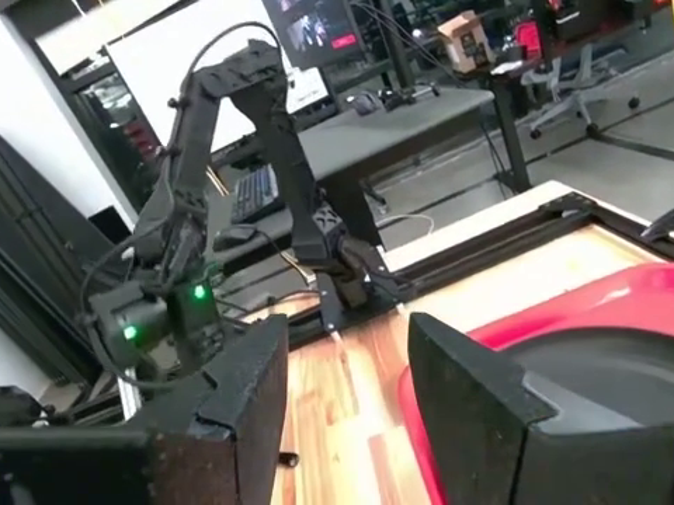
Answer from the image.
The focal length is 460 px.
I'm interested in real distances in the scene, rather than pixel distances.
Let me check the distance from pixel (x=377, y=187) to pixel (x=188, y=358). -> 10.9 feet
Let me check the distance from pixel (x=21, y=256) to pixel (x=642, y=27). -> 11.1 feet
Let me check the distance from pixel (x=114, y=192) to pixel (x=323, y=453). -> 10.9 feet
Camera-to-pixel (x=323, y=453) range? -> 1.7 feet
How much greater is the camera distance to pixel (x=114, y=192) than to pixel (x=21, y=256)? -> 2.7 feet
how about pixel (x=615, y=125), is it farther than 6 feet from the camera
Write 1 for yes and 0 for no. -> 1
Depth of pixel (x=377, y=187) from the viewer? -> 12.1 feet
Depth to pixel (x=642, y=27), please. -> 6.9 feet
